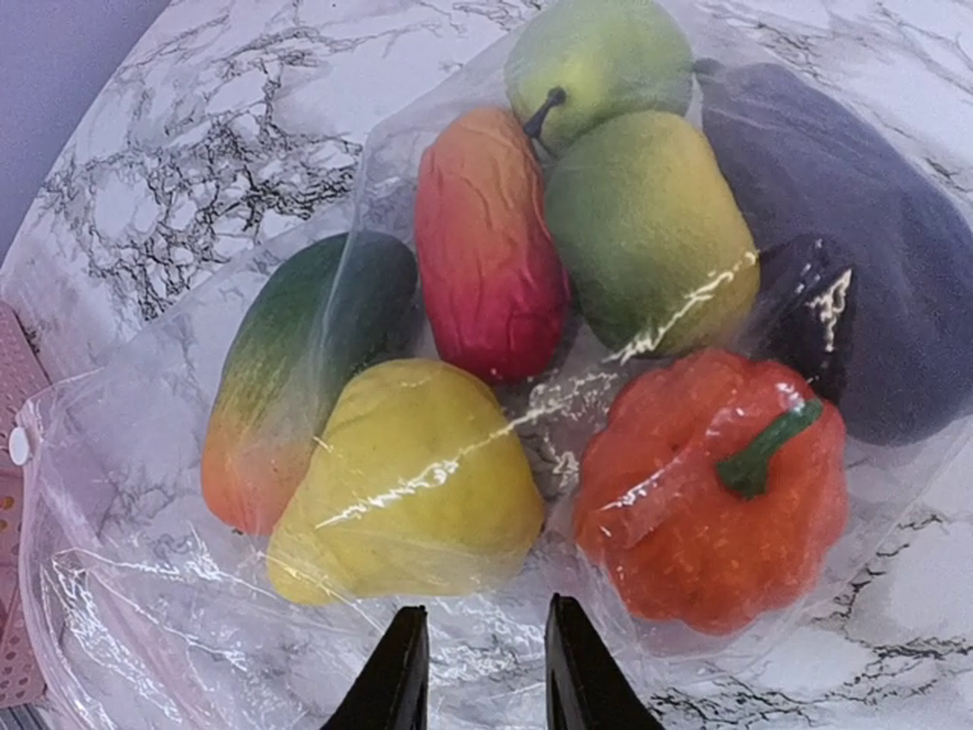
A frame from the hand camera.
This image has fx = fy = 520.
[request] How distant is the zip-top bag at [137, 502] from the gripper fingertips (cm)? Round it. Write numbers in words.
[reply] twenty-three centimetres
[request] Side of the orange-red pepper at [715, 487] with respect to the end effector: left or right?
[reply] right
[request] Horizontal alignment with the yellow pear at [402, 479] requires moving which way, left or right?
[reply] left
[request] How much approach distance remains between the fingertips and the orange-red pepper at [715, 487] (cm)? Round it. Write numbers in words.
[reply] three centimetres
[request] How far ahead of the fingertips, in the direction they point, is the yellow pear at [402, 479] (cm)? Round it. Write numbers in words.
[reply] four centimetres
